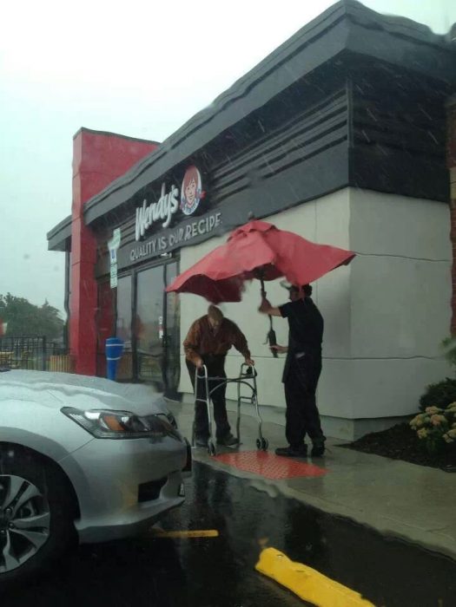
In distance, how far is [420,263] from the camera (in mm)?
8070

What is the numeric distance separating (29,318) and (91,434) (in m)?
20.2

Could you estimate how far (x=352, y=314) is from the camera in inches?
297

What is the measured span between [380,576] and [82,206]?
15.0 meters

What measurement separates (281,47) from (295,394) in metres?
4.52

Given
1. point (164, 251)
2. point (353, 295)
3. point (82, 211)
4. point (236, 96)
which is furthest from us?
point (82, 211)

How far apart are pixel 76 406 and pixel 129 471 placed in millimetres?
502

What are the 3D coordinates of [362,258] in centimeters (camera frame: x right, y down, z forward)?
(161, -54, 767)

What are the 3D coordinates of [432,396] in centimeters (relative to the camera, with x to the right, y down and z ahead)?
(241, 110, 752)

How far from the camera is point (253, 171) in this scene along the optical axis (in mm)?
9852

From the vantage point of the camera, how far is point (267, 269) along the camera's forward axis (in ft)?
25.5

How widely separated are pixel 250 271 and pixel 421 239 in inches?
91.8

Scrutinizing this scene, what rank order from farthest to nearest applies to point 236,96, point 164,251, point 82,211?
point 82,211 > point 164,251 > point 236,96

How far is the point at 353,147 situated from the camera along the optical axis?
25.3 feet

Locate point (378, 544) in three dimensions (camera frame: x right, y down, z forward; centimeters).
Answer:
(100, 161, 427)

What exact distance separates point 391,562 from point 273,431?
470 centimetres

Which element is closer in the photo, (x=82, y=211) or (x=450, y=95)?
(x=450, y=95)

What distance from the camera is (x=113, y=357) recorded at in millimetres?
14250

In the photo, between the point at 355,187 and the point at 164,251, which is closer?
the point at 355,187

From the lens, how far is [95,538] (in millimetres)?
3582

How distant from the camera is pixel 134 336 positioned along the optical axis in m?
14.8

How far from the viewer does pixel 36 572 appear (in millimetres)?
3537
